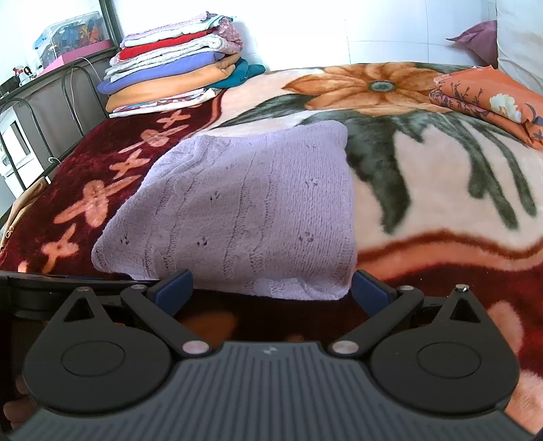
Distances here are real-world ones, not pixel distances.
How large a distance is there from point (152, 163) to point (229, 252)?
368 mm

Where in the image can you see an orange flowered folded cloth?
(489, 98)

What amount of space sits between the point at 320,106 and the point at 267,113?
4.79 inches

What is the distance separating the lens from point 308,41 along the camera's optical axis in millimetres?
776

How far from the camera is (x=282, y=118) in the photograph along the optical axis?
1.566ft

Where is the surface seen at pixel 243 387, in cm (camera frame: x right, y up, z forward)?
(-0.6, -3.6, 4.3)

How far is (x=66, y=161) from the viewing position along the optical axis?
51.3cm

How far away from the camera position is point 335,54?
0.801 meters

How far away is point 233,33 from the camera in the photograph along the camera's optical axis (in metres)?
0.696

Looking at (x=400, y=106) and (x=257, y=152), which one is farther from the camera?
(x=400, y=106)

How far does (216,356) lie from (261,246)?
12.2 centimetres

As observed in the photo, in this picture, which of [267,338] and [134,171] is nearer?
[267,338]

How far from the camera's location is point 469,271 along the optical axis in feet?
0.586

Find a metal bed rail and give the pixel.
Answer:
(38, 125)

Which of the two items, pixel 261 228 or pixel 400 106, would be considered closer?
pixel 261 228

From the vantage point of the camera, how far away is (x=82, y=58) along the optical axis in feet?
1.942

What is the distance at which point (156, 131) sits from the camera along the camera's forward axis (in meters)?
0.611

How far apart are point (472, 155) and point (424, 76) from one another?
0.472 metres

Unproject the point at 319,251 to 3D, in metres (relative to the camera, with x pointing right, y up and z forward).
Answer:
(0.031, -0.026, 0.164)
